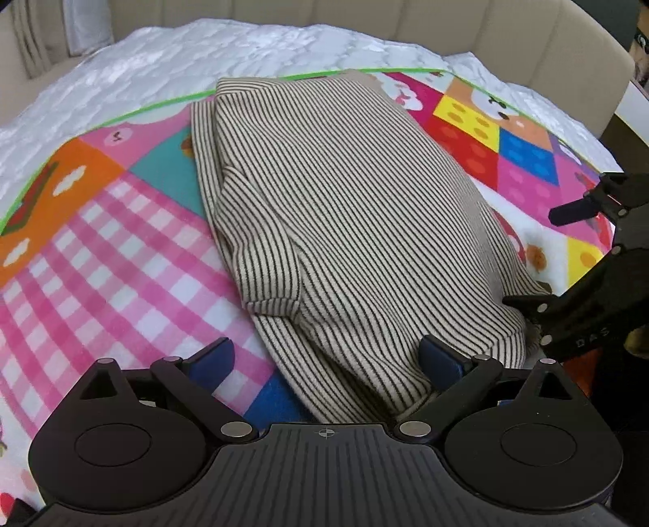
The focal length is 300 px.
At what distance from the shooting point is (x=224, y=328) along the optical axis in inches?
6.02

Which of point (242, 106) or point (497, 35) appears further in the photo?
point (497, 35)

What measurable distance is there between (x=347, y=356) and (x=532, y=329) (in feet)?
0.422

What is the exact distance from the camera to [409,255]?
169mm

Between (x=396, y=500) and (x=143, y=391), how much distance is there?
0.261 ft

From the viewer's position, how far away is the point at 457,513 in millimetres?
35

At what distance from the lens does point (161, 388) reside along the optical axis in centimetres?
7.7

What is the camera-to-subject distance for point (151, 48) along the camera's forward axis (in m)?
0.386

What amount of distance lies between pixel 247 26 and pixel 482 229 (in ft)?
2.033

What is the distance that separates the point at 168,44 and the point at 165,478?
0.635m

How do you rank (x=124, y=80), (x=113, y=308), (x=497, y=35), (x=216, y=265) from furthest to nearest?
(x=497, y=35) → (x=124, y=80) → (x=216, y=265) → (x=113, y=308)

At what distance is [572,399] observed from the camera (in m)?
0.061

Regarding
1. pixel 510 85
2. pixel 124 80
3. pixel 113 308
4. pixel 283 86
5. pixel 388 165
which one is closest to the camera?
pixel 113 308

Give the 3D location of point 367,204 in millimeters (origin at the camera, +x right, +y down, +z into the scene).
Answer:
(25, -39, 183)

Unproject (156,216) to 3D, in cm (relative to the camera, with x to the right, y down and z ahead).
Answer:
(-11.9, -3.7, 18.8)

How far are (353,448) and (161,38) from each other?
0.719 meters

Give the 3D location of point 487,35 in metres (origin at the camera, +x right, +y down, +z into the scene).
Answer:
(0.365, -0.529, 0.459)

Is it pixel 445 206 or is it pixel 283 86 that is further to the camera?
pixel 283 86

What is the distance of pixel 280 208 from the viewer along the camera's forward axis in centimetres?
17.2

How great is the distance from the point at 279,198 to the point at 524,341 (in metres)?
0.173

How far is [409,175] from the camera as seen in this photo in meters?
0.198

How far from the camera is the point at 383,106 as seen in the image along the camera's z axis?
0.760 feet
